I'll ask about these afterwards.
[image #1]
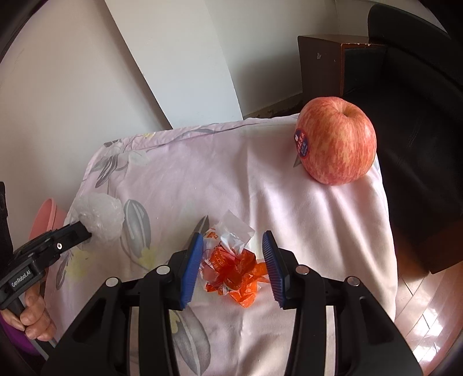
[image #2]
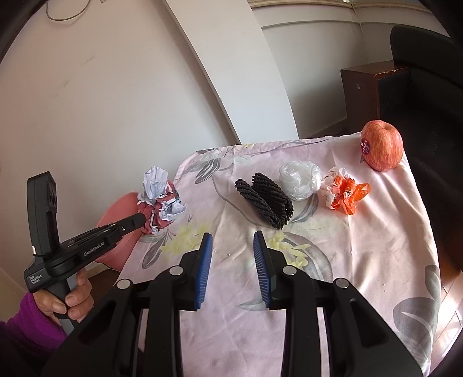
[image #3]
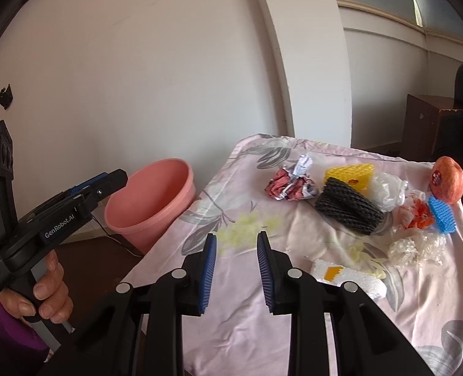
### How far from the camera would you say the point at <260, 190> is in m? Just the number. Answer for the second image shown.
0.264

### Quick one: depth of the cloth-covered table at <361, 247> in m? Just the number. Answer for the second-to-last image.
0.163

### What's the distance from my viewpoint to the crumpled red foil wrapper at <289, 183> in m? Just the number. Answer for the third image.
0.282

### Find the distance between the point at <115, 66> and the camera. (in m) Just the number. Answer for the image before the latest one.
0.472

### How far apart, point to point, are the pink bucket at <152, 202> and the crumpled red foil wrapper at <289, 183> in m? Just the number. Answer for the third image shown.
0.375

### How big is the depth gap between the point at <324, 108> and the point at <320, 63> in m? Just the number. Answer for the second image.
0.190

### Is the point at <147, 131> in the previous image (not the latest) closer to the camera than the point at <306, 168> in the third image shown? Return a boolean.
false

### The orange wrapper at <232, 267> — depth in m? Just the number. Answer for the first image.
0.115

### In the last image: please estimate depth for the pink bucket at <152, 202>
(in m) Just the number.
0.492

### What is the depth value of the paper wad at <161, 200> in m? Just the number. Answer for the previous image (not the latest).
0.213

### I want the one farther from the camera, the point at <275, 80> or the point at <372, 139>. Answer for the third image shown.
point at <372, 139>

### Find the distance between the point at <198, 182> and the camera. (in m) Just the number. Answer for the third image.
0.910

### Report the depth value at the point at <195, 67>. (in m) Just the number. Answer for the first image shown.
0.472

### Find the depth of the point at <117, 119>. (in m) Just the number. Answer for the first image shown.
0.553

